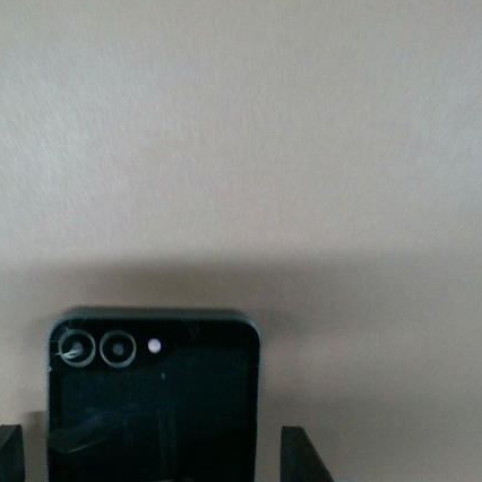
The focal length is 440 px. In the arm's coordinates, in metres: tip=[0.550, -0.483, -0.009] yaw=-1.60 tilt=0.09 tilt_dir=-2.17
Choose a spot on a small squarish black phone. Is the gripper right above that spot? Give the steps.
Small squarish black phone: at (151, 437)
Where the gripper would land: (152, 436)
Gap right in the picture ≈ -0.001 m
Gap up in the picture ≈ 0.010 m
Picture right, in the arm's axes = (cos(yaw), sin(yaw)) = (cos(-1.60), sin(-1.60)) = (-0.029, -1.000)
Picture up, in the arm's axes = (-sin(yaw), cos(yaw)) = (1.000, -0.029)
Move = gap right × picture right + gap up × picture up = -0.001 × (-0.029, -1.000) + 0.010 × (1.000, -0.029) = (0.010, 0.001) m
Target = tip + move = (0.550, -0.483) + (0.010, 0.001) = (0.560, -0.482) m
Length of the move = √(0.010² + 0.001²) = 0.010 m
Lined up (within 0.02 m)? 0.010 < 0.02, so yes
